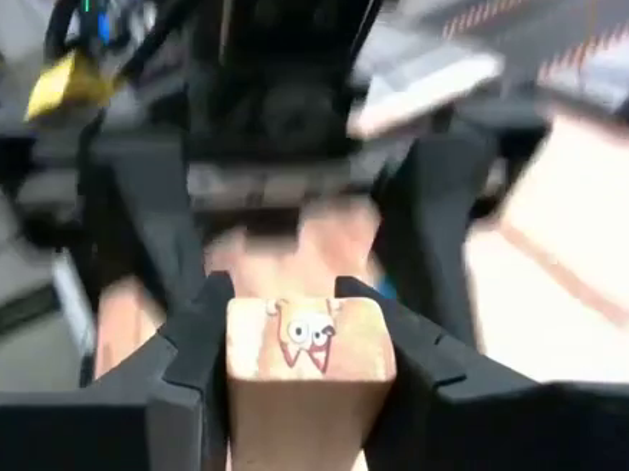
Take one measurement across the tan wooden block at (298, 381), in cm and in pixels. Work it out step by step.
Physical span ≈ 2.4 cm
Endpoints: (229, 381), (392, 381)
Apparent span = 392 - 229 = 163 px
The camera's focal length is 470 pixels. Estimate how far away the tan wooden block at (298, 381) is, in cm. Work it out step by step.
Depth = focal length * physical span / apparent span = 470 * 2.4 / 163 = 6.9 cm
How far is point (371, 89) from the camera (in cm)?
16.2
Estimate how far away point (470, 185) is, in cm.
13.6
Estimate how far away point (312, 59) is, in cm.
15.3
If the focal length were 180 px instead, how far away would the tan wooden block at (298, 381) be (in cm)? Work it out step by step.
Depth = focal length * physical span / apparent span = 180 * 2.4 / 163 = 2.7 cm
